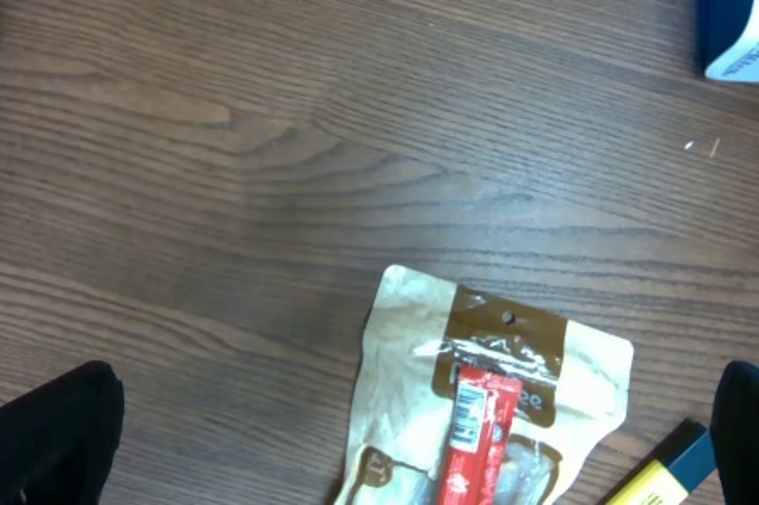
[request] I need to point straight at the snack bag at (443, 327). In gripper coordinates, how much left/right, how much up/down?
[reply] 0.7 in right; 5.2 in down
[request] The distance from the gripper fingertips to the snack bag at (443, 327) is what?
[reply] about 8.8 in
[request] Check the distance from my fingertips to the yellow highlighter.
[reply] about 11.5 in
